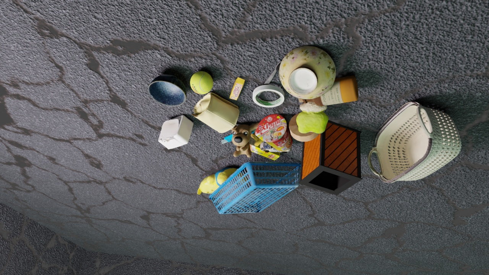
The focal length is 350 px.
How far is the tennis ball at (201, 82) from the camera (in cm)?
100.3
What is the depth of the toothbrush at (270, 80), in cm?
99.0
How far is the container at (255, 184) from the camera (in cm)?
139.8
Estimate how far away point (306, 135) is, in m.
1.058
